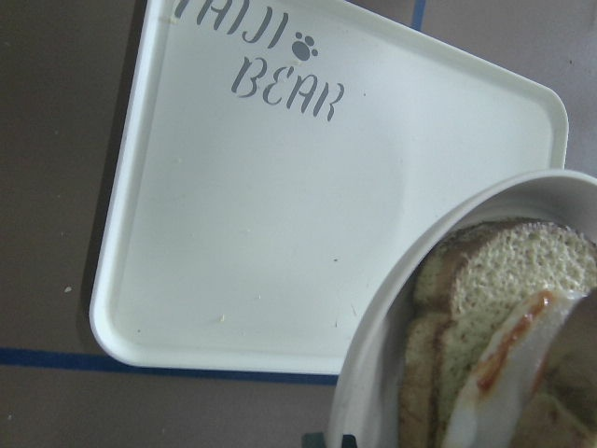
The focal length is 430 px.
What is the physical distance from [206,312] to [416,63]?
254 mm

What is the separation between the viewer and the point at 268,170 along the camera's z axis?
30.6cm

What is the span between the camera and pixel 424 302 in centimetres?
17.1

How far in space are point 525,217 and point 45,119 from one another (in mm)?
264

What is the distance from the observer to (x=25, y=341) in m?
0.25

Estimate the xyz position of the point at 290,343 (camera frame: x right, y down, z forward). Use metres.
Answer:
(-0.006, 0.085, 0.313)

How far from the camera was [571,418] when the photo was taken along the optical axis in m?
0.13

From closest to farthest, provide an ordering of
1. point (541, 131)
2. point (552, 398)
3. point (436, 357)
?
point (552, 398)
point (436, 357)
point (541, 131)

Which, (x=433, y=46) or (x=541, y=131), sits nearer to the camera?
(x=433, y=46)

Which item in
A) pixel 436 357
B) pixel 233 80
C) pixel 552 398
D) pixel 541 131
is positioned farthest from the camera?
pixel 541 131

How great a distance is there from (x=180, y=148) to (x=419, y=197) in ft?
0.63

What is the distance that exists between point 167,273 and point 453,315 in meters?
0.18

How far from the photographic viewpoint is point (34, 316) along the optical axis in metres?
0.25

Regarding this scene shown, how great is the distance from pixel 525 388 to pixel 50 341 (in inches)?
9.85

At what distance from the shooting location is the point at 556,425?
130mm

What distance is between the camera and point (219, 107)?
11.50 inches

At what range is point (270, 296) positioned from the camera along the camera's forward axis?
0.31 meters

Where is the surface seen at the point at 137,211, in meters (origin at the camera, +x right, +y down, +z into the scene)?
(-0.101, -0.009, 0.272)

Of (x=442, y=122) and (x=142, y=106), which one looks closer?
(x=142, y=106)

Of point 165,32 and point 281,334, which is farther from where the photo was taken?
point 281,334

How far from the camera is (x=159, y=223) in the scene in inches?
10.91

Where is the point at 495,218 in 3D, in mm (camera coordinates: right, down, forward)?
(84, -3, 186)

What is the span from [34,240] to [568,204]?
0.930 feet
